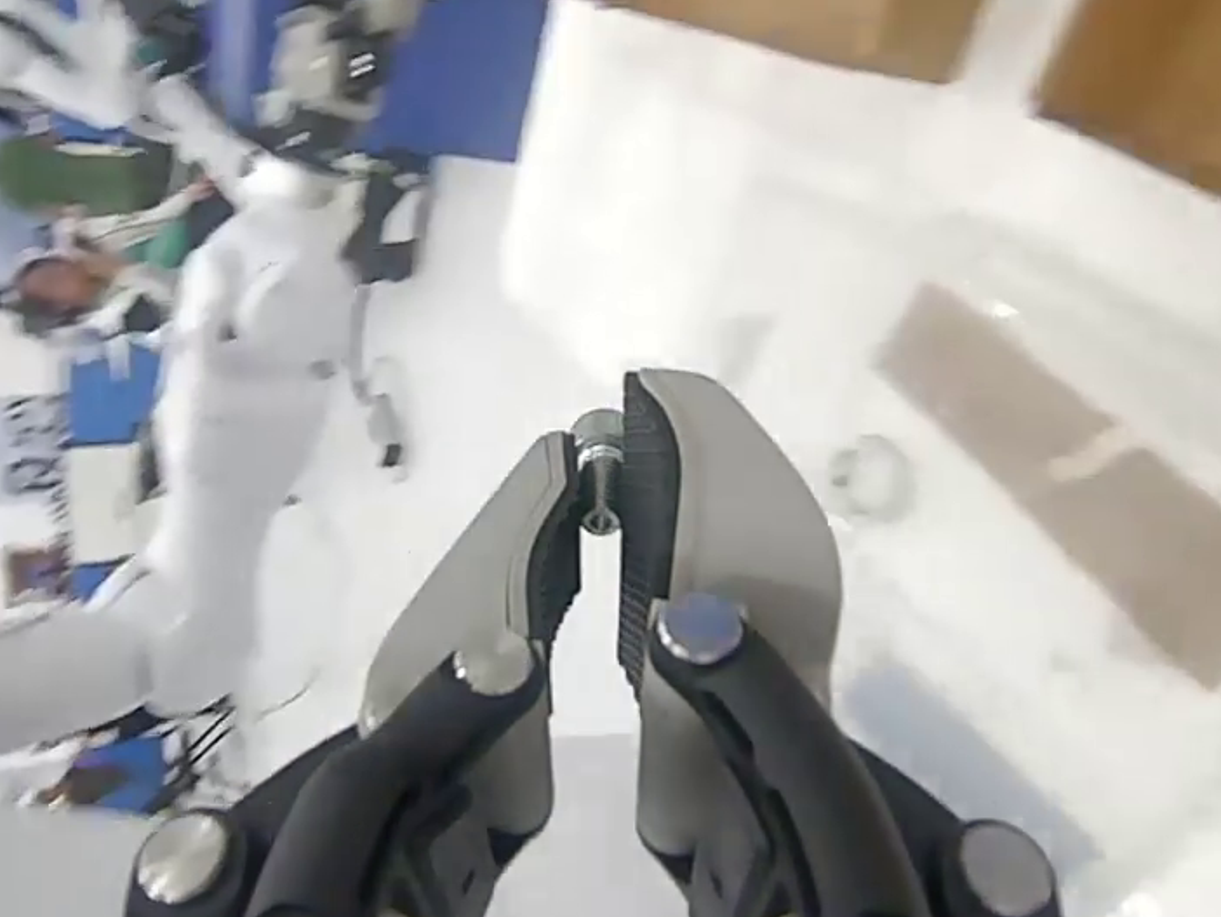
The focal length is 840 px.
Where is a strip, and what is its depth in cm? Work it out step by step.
Pixel: (1089, 529)
Edge pixels: (1045, 535), (1131, 432)
Size in the image = √((1131 - 1045)² + (535 - 432)²) = 134 px
Actual size ≈ 5.8 cm
Depth = focal length · actual size / size in the image = 840 · 5.8 / 134 = 36.4 cm
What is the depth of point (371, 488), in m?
2.896
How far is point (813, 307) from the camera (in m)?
0.490
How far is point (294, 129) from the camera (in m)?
0.500
